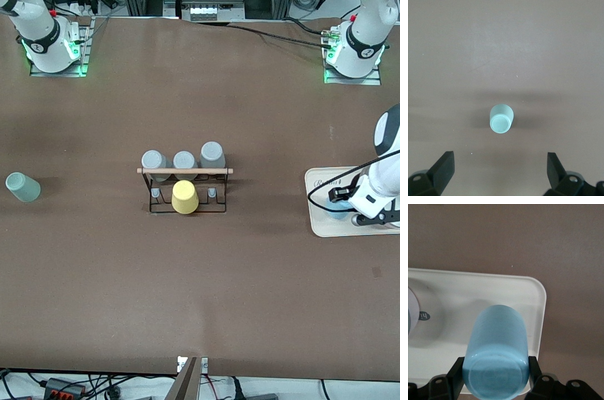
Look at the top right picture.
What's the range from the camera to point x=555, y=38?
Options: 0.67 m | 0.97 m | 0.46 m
0.46 m

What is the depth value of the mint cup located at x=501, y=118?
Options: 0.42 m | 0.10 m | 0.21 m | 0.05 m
0.42 m

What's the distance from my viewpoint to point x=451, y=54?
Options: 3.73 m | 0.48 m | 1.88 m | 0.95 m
0.48 m

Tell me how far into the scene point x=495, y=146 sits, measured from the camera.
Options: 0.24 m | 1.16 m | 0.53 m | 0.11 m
0.53 m

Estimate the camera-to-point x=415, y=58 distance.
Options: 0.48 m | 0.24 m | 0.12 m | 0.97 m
0.48 m

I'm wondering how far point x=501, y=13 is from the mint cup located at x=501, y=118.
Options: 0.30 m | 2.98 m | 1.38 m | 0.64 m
0.30 m

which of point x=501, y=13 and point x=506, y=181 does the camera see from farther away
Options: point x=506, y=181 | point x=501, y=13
point x=506, y=181

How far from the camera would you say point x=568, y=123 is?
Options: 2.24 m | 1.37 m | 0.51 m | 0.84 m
0.51 m

